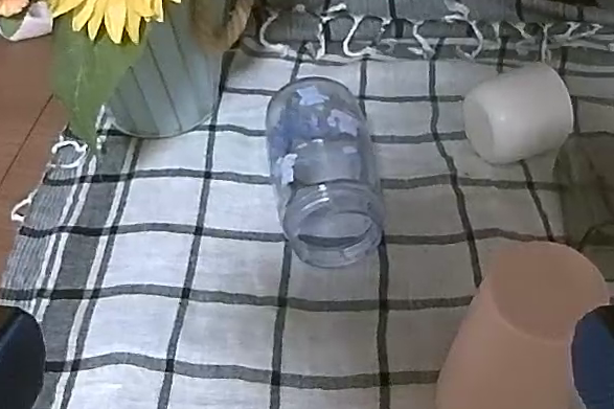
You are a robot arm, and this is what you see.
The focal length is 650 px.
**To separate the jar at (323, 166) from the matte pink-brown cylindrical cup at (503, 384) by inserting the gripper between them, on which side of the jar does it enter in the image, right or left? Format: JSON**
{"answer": "right"}

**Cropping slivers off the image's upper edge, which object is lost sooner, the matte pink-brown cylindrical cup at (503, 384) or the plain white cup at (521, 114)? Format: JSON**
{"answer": "the plain white cup"}

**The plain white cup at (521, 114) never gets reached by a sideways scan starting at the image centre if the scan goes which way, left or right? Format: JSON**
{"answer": "left"}

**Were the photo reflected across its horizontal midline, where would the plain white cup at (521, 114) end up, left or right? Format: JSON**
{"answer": "right"}

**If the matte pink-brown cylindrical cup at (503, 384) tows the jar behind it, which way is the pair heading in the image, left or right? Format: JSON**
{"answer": "right"}

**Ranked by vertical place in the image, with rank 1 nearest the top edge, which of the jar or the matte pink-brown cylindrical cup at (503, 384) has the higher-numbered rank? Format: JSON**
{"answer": "the matte pink-brown cylindrical cup"}

